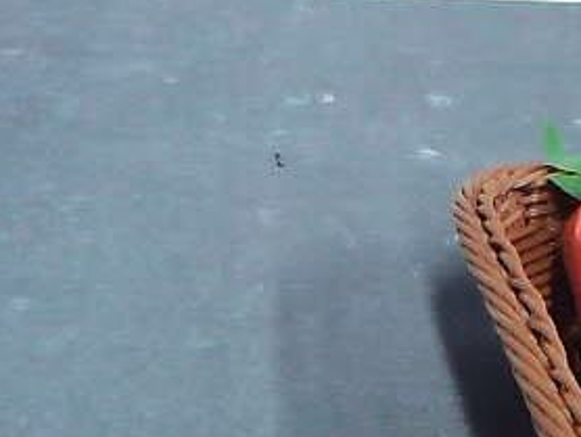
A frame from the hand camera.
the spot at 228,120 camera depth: 52.5 cm.
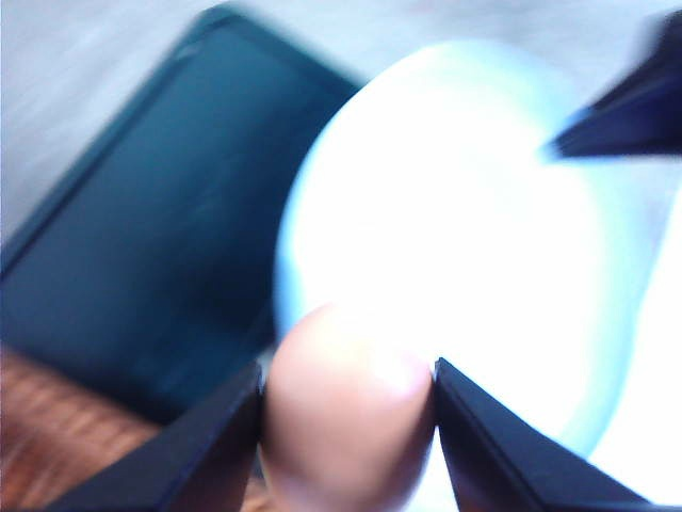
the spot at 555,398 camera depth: 23.2 cm.
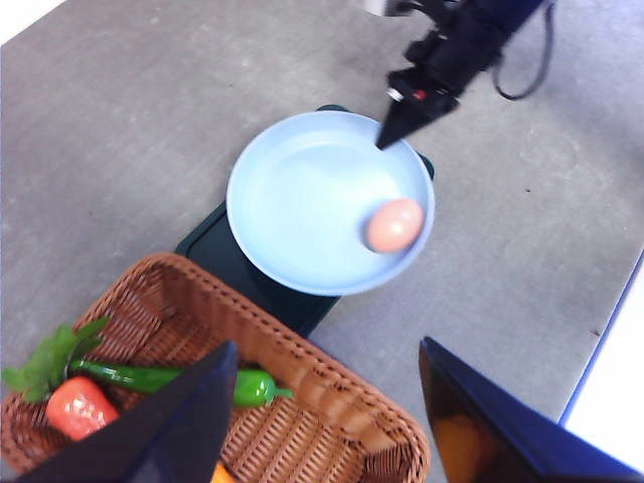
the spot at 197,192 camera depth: 51.6 cm.
